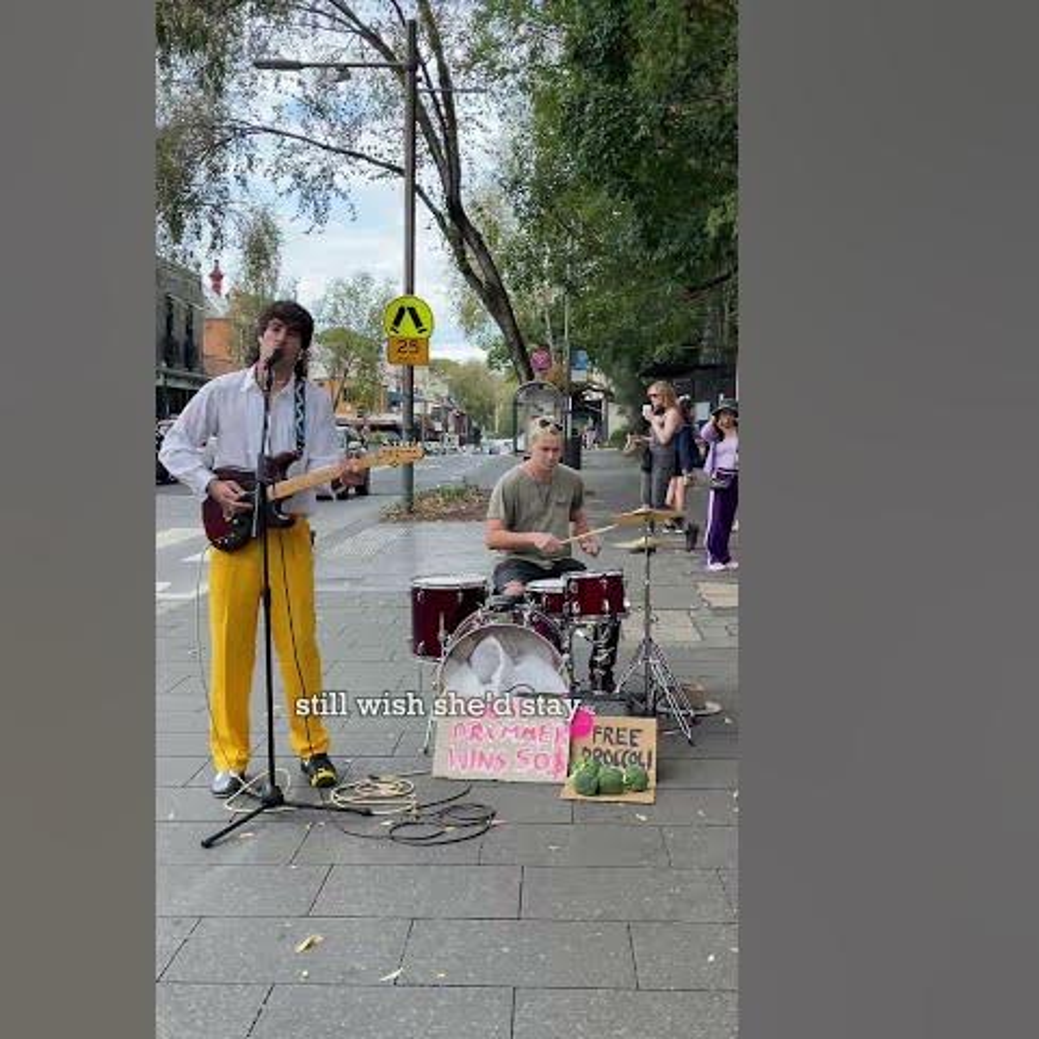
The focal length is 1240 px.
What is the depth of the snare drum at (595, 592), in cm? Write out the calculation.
Edge pixels: (563, 595), (626, 595)
Physical span ≈ 29.3 cm
Span in the image = 626 - 563 = 63 px
Distance = focal length × physical span / span in the image = 1240 × 29.3 / 63 = 576.7 cm
